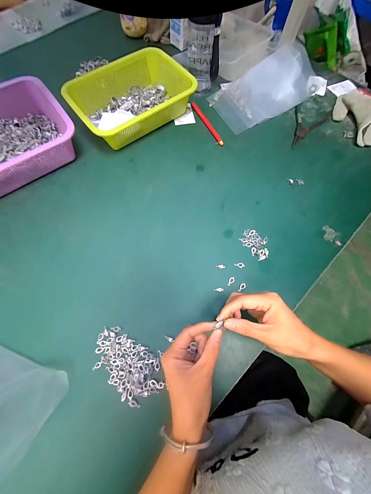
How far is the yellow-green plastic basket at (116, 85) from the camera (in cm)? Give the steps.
Endpoints: (82, 122), (183, 67)
Actual span ≈ 27.3 cm
Span in pixels = √((183 − 82)² + (122 − 67)²) = 115 px
Focal length ≈ 200 px
Depth = focal length × actual span ÷ span in pixels = 200 × 27.3 ÷ 115 = 47.5 cm
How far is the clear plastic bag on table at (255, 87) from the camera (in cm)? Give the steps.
Endpoints: (223, 121), (310, 62)
Actual span ≈ 27.6 cm
Span in pixels = √((310 − 223)² + (121 − 62)²) = 105 px
Depth = focal length × actual span ÷ span in pixels = 200 × 27.6 ÷ 105 = 52.6 cm
